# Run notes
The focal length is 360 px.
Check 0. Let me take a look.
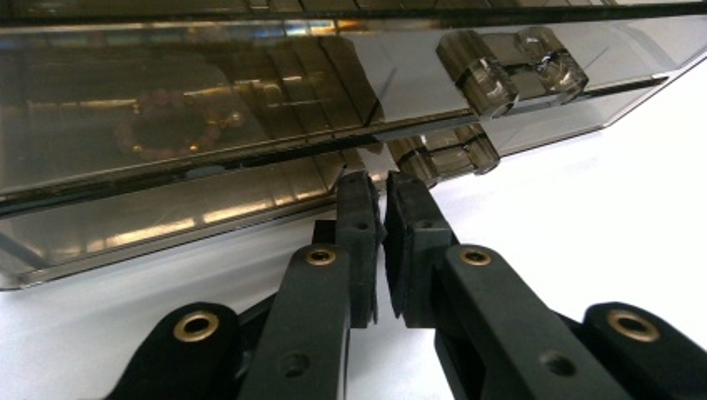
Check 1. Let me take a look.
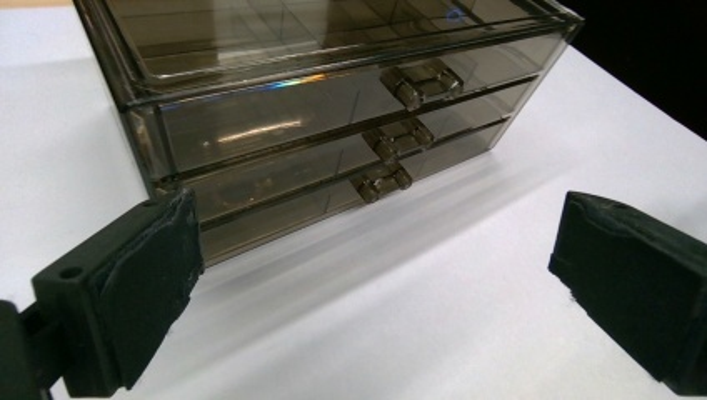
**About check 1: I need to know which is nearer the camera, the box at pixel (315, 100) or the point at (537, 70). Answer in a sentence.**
Of the box at pixel (315, 100) and the point at (537, 70), the one in front from the camera's view is the box at pixel (315, 100).

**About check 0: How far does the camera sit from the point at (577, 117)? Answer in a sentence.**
The z-distance from the camera to the point at (577, 117) is 14.0cm.

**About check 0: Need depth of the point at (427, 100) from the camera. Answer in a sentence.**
Looking through the camera, the point at (427, 100) is about 8.4cm away.

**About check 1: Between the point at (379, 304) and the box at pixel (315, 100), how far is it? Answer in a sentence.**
The segment joining the box at pixel (315, 100) and the point at (379, 304) has a length of 10.7cm.

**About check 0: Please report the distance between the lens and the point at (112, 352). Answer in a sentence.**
The point at (112, 352) is at a depth of 8.0cm.

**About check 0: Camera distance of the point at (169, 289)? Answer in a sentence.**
The picture puts the point at (169, 289) at a depth of 8.9cm.

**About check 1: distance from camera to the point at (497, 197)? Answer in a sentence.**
The estimated depth of the point at (497, 197) from the camera is 25.1cm.

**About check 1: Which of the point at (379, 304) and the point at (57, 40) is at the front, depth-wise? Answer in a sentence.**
From the camera's viewpoint, the closer of the point at (379, 304) and the point at (57, 40) is the point at (379, 304).

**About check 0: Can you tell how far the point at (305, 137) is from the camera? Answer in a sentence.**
The estimated depth of the point at (305, 137) from the camera is 7.8cm.

